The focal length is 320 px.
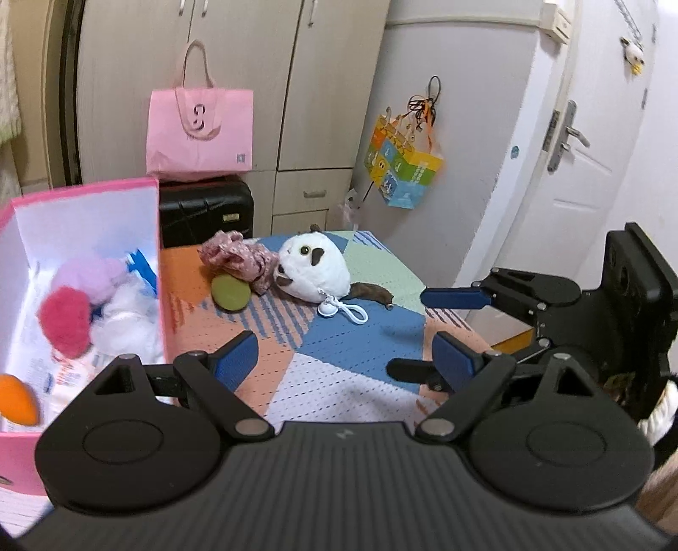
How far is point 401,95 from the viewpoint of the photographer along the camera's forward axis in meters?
0.992

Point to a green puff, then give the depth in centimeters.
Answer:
(231, 293), 30.0 centimeters

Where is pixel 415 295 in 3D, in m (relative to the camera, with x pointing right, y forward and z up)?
(0.096, 0.407, -0.045)

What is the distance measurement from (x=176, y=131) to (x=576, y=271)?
1.759m

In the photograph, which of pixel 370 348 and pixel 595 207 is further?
pixel 595 207

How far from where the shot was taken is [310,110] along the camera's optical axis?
3.394 ft

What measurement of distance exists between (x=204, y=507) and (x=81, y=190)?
1.186 feet

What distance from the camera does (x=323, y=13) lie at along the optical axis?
82.1 cm

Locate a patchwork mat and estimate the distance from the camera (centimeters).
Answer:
(360, 348), 31.2 centimeters

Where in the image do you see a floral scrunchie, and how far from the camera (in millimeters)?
[242,257], 272 millimeters

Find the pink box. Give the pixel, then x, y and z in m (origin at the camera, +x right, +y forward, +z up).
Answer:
(85,195), at (-0.283, 0.257, 0.073)

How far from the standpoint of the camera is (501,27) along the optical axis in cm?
58.5

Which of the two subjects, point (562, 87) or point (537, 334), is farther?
point (562, 87)

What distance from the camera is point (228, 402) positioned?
69mm

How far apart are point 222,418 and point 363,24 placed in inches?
48.67

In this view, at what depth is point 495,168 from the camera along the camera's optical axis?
0.715m

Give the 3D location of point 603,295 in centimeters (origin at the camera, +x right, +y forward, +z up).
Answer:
(19.5, 17.6, -2.5)

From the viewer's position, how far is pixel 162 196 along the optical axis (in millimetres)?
762

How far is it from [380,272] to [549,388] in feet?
1.205

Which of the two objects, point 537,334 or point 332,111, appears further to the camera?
point 332,111

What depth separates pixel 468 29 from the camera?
0.681m
